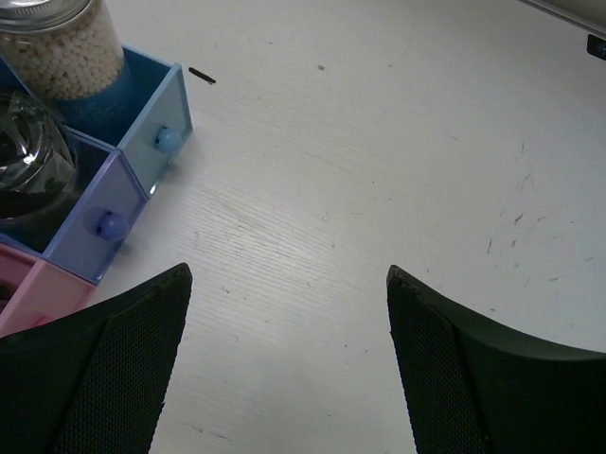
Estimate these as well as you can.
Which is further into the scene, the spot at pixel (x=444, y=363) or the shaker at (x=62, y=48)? Looking at the spot at pixel (x=444, y=363) and the shaker at (x=62, y=48), the one further back is the shaker at (x=62, y=48).
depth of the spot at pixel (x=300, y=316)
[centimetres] Looking through the camera, the spot at pixel (x=300, y=316) is about 28.1 centimetres away.
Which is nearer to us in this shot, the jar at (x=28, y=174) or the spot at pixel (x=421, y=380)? The jar at (x=28, y=174) and the spot at pixel (x=421, y=380) differ in depth, and the closer of them is the spot at pixel (x=421, y=380).
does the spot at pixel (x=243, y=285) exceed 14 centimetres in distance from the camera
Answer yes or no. yes
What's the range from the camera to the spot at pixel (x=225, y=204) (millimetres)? From where the picture was taken, the spot at pixel (x=225, y=204) is about 300 millimetres away.
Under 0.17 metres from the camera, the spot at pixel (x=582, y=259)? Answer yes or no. no
